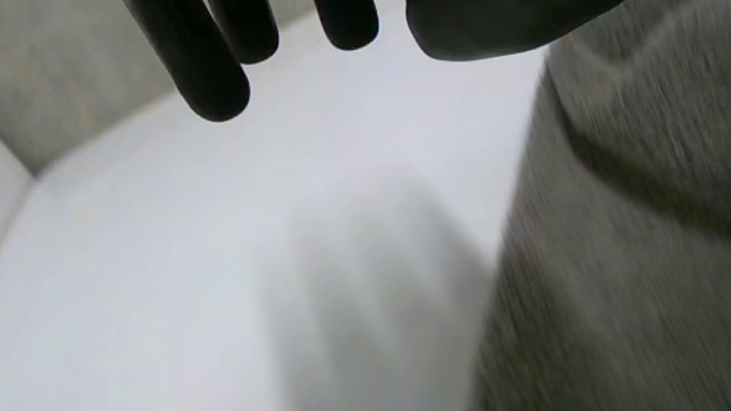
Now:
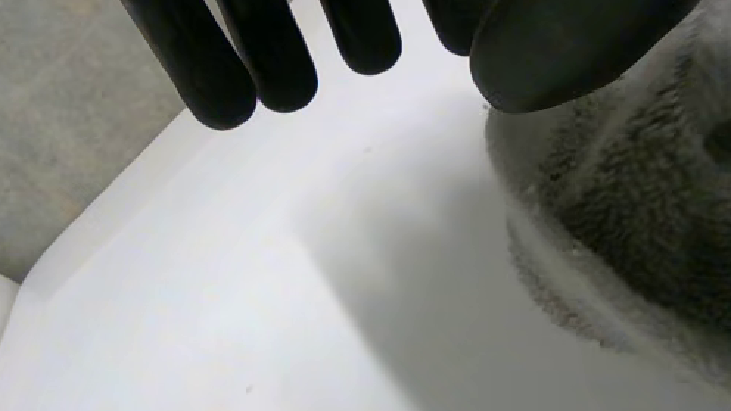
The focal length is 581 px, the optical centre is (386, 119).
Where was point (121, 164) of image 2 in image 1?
[146, 101]
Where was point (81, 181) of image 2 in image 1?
[109, 107]
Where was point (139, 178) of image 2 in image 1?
[159, 118]
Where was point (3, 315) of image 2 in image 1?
[19, 199]
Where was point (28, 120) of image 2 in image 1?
[81, 45]
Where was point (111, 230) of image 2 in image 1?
[127, 154]
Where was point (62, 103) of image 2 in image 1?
[112, 39]
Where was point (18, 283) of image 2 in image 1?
[33, 177]
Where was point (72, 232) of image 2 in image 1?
[92, 147]
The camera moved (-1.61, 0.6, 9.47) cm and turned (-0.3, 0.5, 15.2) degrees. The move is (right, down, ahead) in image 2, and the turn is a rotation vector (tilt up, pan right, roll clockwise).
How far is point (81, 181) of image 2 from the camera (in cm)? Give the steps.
Same point in image 1: (109, 107)
Lens distortion: small
Without the rotation = (109, 107) rotated by (0.3, -0.5, -15.2) degrees = (109, 178)
Parallax in x = 109 − 81 = 28 px
Pixels from centre = 109 − 386 = -277 px
Depth = (focal length × move right − pixels from centre × move ahead) / parallax = (581 × (-1.61) − (-277) × 9.47) / 28 = (-935.41 − (-2623.19)) / 28 = 1687.78 / 28 = 60.3 cm
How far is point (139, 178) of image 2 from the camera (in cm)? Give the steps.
Same point in image 1: (159, 118)
Lens distortion: small
Without the rotation = (159, 118) rotated by (0.3, -0.5, -15.2) degrees = (161, 175)
Parallax in x = 161 − 139 = 22 px
Pixels from centre = 161 − 386 = -225 px
Depth = (focal length × move right − pixels from centre × move ahead) / parallax = (581 × (-1.61) − (-225) × 9.47) / 22 = (-935.41 − (-2130.75)) / 22 = 1195.34 / 22 = 54.3 cm
